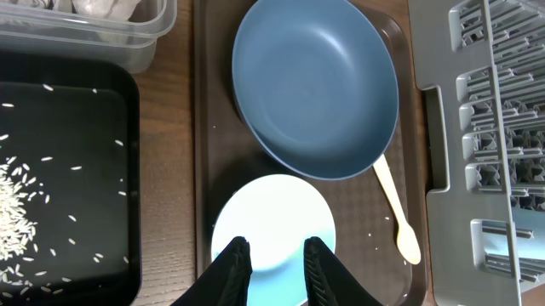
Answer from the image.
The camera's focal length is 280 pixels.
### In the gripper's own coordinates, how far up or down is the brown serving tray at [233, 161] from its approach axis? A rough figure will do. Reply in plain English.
The up/down offset of the brown serving tray at [233, 161] from the tool axis, in the end effector's frame, is 6 centimetres down.

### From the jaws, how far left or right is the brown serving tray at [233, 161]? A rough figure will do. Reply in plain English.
The left/right gap between the gripper fingers and the brown serving tray at [233, 161] measures 4 centimetres left.

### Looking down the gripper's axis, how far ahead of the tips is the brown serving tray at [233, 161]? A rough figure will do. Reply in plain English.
Depth-wise, along the approach, the brown serving tray at [233, 161] lies in front of the fingers by 18 centimetres.

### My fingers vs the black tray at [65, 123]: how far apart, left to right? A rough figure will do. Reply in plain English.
With respect to the gripper tips, the lateral displacement of the black tray at [65, 123] is 17 centimetres left.

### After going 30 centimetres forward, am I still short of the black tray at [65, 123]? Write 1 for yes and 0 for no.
0

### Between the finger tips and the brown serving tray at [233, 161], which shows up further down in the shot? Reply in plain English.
In the shot, the finger tips appear further down.

